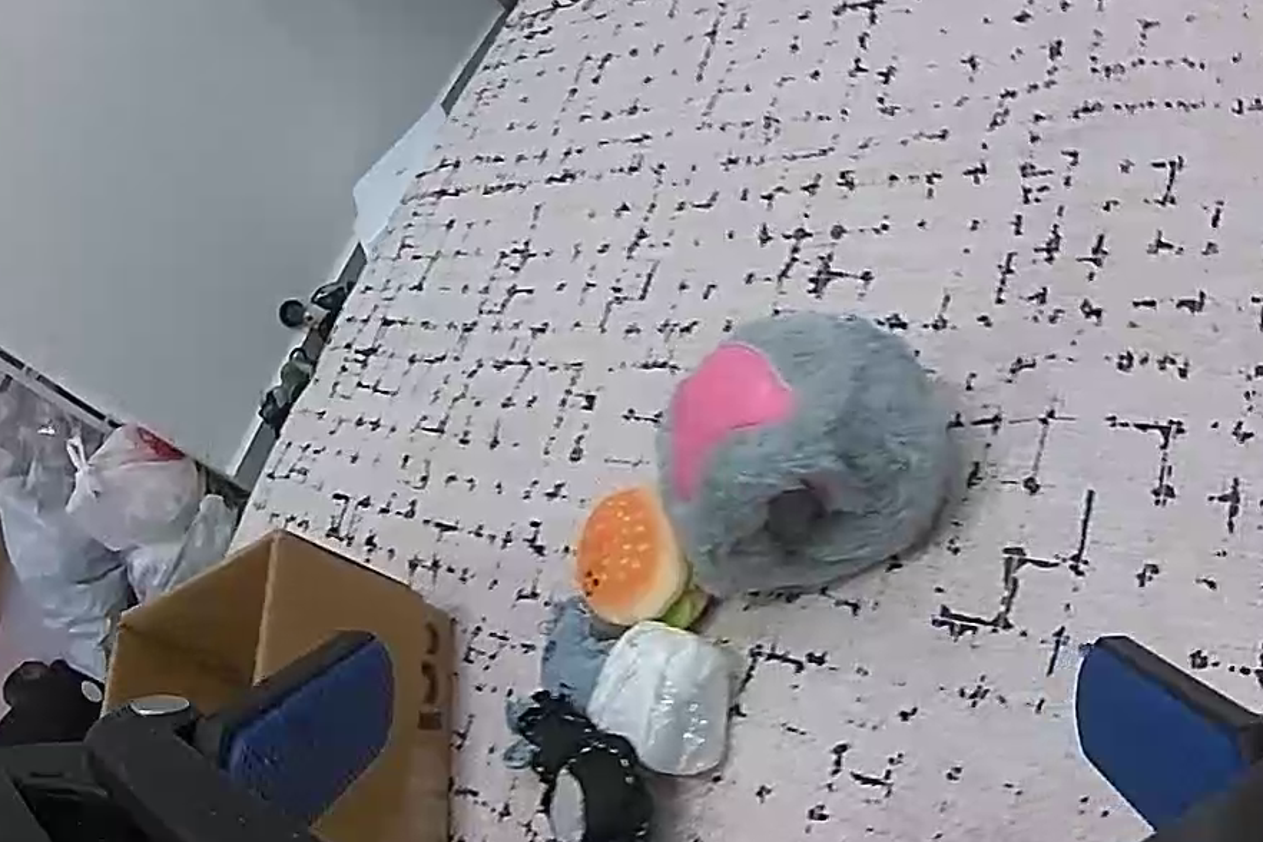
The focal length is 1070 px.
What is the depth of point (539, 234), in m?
0.55
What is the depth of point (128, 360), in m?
1.35
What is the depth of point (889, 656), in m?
0.30
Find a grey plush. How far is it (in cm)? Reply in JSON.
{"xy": [809, 451], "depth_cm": 27.5}
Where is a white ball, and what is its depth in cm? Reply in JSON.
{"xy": [666, 702], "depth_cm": 31.1}
